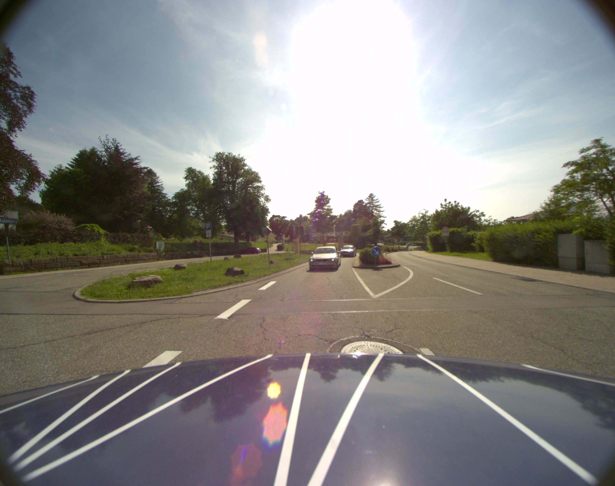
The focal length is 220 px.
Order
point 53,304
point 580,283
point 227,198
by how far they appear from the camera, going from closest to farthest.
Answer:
point 53,304
point 580,283
point 227,198

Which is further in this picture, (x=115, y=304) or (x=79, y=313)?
(x=115, y=304)

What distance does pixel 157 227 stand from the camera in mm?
78006

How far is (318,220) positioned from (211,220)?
20858 millimetres

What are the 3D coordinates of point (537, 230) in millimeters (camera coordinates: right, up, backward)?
(11301, 740, -10667)

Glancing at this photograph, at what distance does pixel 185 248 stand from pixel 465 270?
30535 millimetres

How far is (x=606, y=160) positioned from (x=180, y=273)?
18687 millimetres

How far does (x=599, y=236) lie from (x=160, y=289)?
16.2m

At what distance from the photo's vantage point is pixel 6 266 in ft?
36.5

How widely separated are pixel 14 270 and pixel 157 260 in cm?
1189

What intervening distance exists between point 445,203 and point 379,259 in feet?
97.4

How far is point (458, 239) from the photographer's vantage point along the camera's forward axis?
25.0m

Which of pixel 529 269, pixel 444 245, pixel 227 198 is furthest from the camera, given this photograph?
pixel 227 198

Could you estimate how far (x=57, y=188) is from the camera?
48.7 metres

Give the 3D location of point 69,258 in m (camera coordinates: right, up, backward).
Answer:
(-15.87, -0.84, -14.34)

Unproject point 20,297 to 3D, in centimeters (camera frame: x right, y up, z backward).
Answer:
(-939, -168, -703)

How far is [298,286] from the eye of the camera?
8760 mm

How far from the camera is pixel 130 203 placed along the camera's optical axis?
50.0 metres

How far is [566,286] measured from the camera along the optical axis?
7.10m

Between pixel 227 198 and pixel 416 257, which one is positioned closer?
pixel 416 257

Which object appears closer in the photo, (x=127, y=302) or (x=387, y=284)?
(x=127, y=302)

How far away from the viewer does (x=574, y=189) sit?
8233mm

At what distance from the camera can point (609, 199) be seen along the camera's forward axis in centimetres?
894
